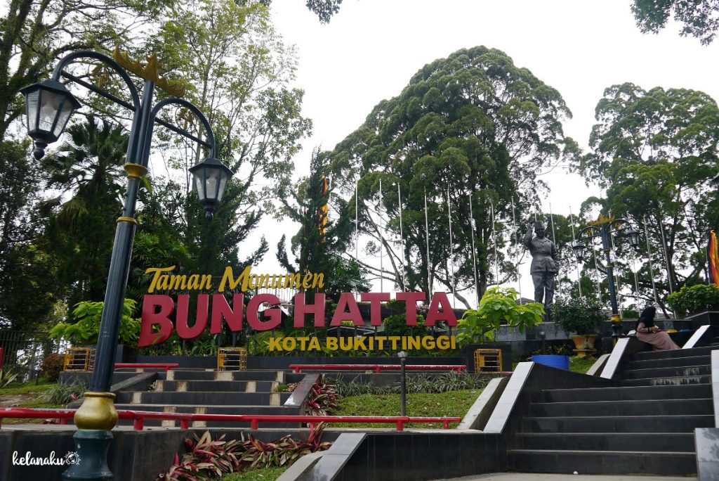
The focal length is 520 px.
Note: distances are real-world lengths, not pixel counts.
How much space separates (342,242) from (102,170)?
34.3 ft

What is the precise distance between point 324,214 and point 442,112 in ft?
44.7

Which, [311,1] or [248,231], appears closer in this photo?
[311,1]

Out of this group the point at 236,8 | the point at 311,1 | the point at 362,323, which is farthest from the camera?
the point at 236,8

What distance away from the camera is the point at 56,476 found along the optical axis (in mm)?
5340

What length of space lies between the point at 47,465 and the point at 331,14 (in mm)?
6747

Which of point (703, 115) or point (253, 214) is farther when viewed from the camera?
point (703, 115)

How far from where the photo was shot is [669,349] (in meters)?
12.0

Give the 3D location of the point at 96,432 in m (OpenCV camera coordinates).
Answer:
(-2.07, 1.51, 4.11)

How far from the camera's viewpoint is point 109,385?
14.9 ft

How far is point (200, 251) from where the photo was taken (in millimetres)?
18281

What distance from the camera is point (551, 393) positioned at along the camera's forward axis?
881 cm

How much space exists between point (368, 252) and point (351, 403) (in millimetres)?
21061

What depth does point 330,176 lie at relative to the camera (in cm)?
3344

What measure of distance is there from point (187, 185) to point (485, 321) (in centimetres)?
1904

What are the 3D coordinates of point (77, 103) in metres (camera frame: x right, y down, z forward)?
(-2.73, -1.32, 5.07)

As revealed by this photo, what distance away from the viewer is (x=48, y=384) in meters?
14.8

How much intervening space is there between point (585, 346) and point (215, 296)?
39.4 feet

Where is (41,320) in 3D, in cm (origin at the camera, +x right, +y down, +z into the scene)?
(-1319, 331, 2172)

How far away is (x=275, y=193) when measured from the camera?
1221 inches

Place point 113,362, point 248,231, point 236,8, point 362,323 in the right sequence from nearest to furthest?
point 113,362 < point 362,323 < point 248,231 < point 236,8

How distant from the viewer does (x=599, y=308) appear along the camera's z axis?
17312 mm

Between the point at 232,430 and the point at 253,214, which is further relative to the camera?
the point at 253,214
